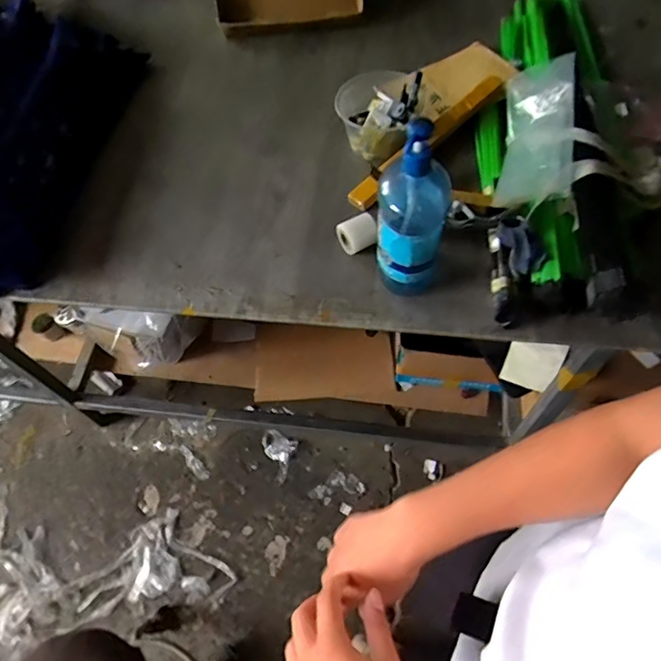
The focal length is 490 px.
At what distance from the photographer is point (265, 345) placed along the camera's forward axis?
1.37 metres

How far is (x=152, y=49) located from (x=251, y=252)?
0.62 meters

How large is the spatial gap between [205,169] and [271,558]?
3.109 ft

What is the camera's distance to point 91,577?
1.24 metres

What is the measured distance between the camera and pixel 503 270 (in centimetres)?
72.1

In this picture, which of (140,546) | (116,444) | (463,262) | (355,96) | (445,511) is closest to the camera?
(445,511)

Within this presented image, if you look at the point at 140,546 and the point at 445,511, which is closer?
the point at 445,511

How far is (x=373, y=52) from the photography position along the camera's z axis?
1.06 metres

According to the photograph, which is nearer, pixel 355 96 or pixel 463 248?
pixel 463 248

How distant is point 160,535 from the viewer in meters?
1.25

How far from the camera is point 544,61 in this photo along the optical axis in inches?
36.71

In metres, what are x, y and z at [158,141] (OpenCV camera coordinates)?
(-0.315, -0.345, 0.900)

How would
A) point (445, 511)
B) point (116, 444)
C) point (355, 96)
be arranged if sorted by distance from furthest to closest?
point (116, 444) > point (355, 96) > point (445, 511)

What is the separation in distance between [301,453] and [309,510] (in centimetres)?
15.1

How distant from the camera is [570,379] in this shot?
2.768 ft

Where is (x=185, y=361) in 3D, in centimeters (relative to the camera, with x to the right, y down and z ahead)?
(-39.8, 8.6, 134.7)

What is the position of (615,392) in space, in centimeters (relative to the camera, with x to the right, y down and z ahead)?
(58.5, 12.7, 100.8)

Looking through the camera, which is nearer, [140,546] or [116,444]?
[140,546]

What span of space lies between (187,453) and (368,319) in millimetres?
908

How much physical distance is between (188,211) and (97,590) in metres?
1.00

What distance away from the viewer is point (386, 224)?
2.120 ft

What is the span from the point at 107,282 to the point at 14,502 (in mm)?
929

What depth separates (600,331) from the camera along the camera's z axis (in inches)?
26.99
